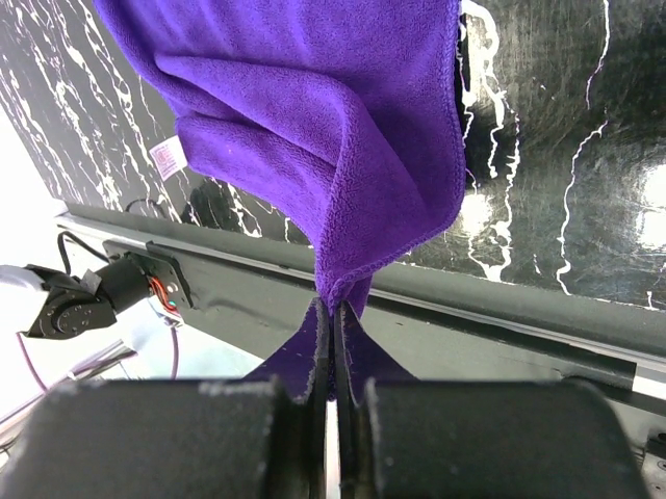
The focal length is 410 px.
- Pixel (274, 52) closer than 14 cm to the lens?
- nope
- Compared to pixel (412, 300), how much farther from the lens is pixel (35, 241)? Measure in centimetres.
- 42.6 cm
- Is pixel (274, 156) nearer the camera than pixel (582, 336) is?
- nope
